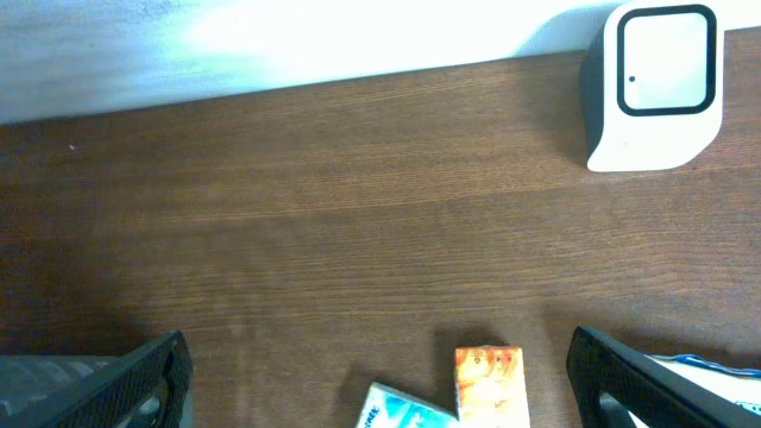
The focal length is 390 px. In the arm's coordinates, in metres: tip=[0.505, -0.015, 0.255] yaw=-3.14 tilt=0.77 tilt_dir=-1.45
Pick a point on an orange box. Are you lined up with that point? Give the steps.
Orange box: at (492, 403)
Where the gripper would land, going straight down: (413, 341)
Gap right in the image: about 0.062 m
Gap up in the image: about -0.046 m
Image right, in the arm's axes = (cos(yaw), sin(yaw)) = (cos(-3.14), sin(-3.14)) = (-1.000, -0.002)
Image up, in the arm's axes = (-sin(yaw), cos(yaw)) = (0.002, -1.000)
Move = gap right * image right + gap up * image up = 0.062 * (-1.000, -0.002) + (-0.046) * (0.002, -1.000) = (-0.062, 0.046) m
Target = tip + move = (0.505, -0.015) + (-0.062, 0.046) = (0.443, 0.031) m
Length of the move = sqrt((-0.062)^2 + 0.046^2) = 0.077 m
Lined up (within 0.02 m)? 0.077 >= 0.02, so no
